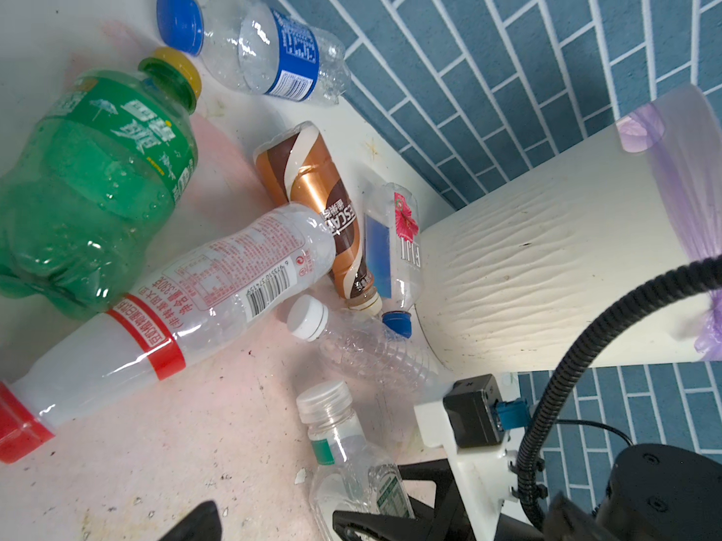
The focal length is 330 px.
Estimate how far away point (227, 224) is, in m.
0.26
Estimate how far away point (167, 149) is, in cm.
17.6
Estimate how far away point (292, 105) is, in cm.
33.9
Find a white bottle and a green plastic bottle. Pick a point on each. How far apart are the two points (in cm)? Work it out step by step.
White bottle: at (192, 307), depth ≈ 17.8 cm
Green plastic bottle: at (56, 227), depth ≈ 14.1 cm
Offset across the image ≈ 4.8 cm
Depth offset = 17.8 − 14.1 = 3.7 cm
Distance = √(offset across the image² + depth offset²) = √(4.8² + 3.7²) = 6.1 cm
